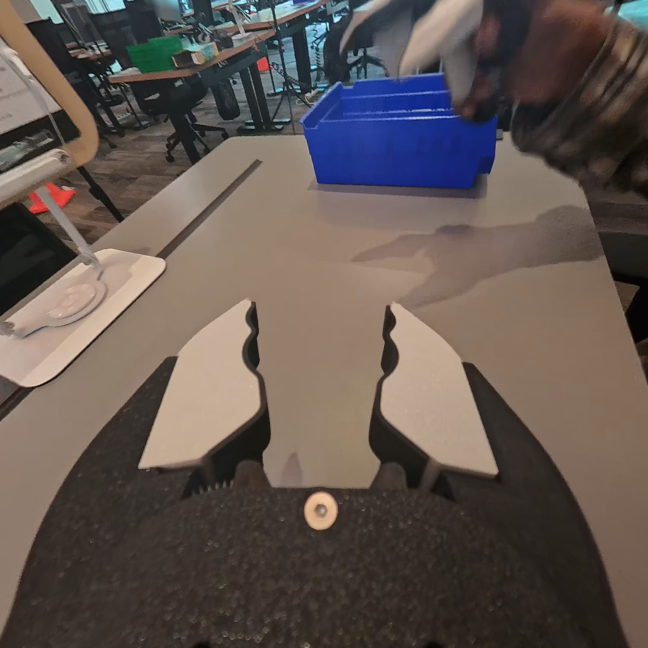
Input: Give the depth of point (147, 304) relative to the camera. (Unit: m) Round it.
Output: 0.37 meters
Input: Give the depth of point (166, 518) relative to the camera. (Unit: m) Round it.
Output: 0.05 meters
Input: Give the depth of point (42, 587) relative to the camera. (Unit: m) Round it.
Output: 0.04 meters
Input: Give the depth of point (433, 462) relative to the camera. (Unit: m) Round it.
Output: 0.06 meters
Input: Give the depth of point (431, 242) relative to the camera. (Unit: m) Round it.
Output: 0.37 meters
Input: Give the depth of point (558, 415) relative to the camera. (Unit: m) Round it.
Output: 0.22 meters
